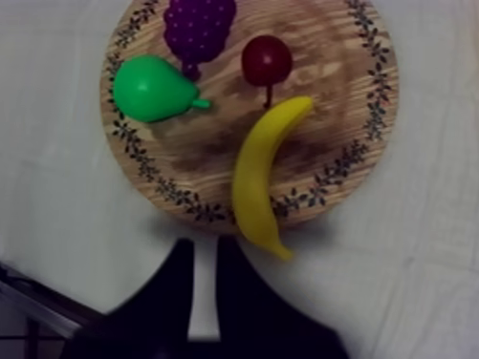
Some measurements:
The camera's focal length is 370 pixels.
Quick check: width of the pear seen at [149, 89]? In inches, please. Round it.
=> 3 inches or so.
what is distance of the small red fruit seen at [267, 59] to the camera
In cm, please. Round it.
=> About 31 centimeters from the camera.
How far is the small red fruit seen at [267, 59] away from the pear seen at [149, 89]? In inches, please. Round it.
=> My estimate is 4 inches.
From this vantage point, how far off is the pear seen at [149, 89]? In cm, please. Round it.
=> The depth is 32 centimeters.
